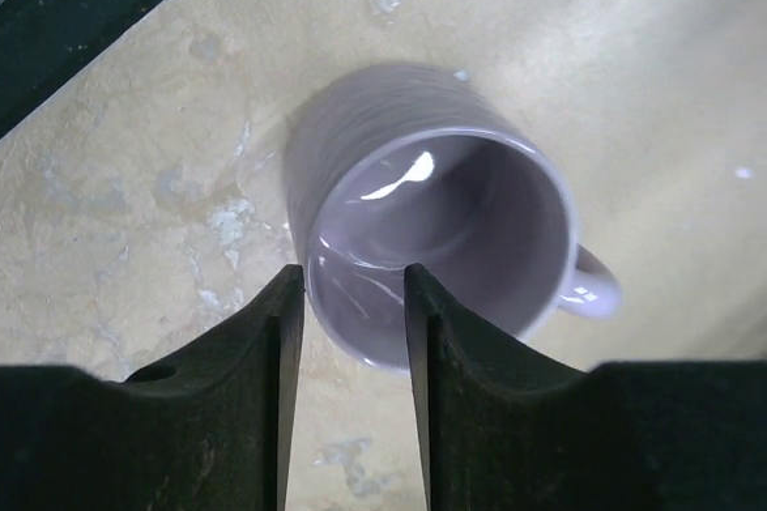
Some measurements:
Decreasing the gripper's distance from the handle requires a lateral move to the right.
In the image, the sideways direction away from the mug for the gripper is left.
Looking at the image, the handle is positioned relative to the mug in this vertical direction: down.
